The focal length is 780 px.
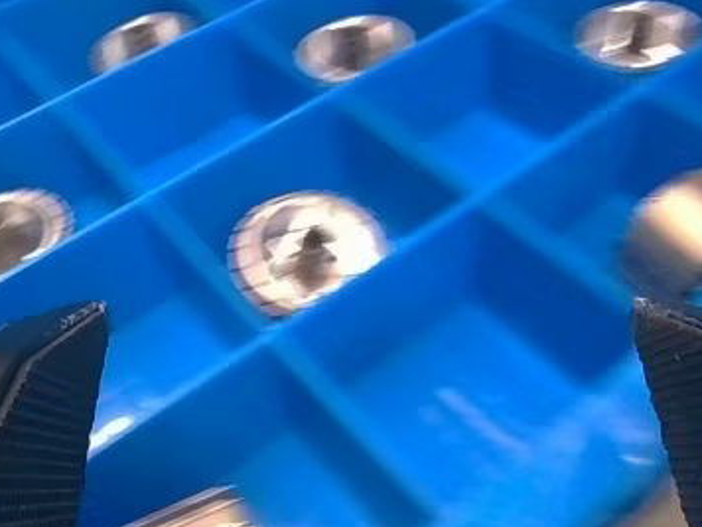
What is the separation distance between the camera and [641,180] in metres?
0.202

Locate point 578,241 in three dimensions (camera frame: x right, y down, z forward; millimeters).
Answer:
(56, -6, 201)

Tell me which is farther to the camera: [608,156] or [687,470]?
[608,156]

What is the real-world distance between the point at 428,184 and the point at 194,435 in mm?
81

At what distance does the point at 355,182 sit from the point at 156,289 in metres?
0.059

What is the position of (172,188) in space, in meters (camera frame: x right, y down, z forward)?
(-0.041, -0.017, 0.175)

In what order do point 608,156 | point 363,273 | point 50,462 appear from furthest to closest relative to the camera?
point 608,156
point 363,273
point 50,462

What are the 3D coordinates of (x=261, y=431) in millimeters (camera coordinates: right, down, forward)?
(-19, 35, 164)

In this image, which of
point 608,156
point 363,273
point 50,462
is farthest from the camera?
point 608,156

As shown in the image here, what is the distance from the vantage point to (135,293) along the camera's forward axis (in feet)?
0.602

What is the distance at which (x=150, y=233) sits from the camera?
17.6 centimetres

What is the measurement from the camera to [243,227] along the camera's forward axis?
190 millimetres

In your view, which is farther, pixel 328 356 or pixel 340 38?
pixel 340 38

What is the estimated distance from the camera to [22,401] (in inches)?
2.89

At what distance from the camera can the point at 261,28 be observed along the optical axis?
0.216 m

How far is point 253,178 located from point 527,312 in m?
0.071

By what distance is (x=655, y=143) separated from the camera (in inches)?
7.67

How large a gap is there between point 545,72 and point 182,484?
0.140m

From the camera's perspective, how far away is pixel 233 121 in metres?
0.227

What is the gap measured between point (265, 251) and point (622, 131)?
90 mm

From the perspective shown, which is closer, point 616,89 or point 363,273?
point 363,273

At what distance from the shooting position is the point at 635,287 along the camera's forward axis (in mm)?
188
